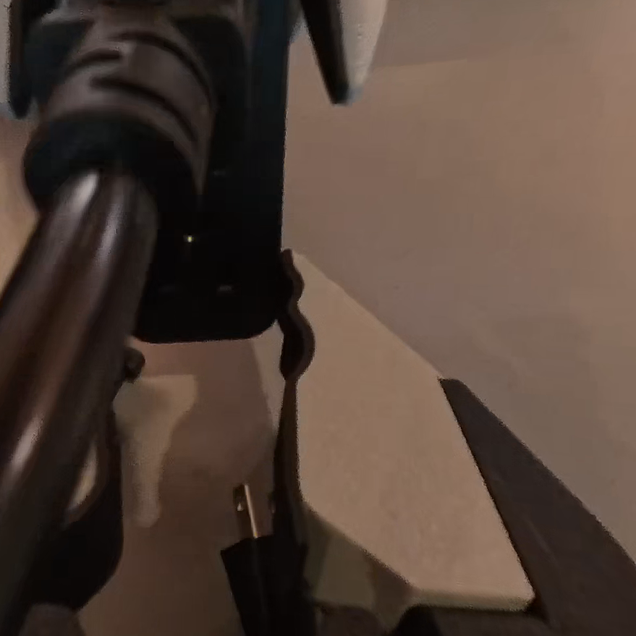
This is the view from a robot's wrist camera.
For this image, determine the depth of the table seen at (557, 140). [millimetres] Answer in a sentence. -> From where the picture was taken, the table seen at (557, 140) is about 257 mm away.
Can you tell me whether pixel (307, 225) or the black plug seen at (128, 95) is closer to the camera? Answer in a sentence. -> From the camera's viewpoint, the closer of pixel (307, 225) and the black plug seen at (128, 95) is the black plug seen at (128, 95).
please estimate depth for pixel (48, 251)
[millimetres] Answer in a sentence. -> In this image, the depth of pixel (48, 251) is roughly 49 mm.
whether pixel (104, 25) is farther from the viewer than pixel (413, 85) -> nope
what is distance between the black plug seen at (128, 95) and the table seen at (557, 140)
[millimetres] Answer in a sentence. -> The direct distance between the black plug seen at (128, 95) and the table seen at (557, 140) works out to 232 mm.
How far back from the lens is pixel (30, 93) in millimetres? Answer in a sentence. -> The camera is separated from pixel (30, 93) by 81 mm.
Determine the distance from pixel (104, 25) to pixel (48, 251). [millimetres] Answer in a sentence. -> The distance separating pixel (104, 25) and pixel (48, 251) is roughly 30 mm.
